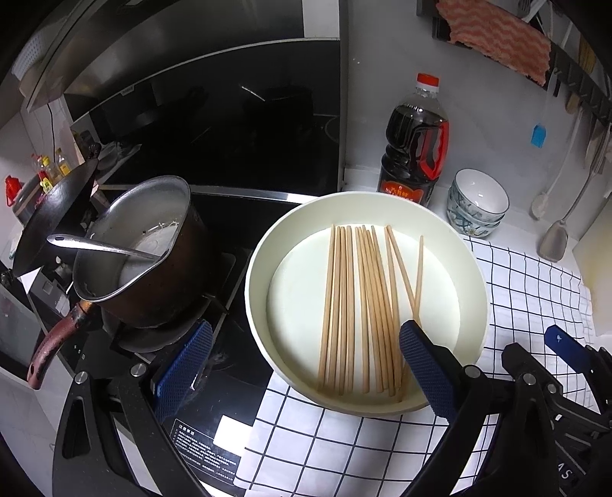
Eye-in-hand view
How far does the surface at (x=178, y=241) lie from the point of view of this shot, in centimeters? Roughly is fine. 20
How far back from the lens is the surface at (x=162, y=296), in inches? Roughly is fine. 8
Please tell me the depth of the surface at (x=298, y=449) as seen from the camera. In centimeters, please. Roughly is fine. 20
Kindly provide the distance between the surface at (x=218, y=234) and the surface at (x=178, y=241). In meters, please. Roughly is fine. 0.20
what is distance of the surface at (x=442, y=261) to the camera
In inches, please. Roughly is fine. 12
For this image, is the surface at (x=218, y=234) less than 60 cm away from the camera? yes
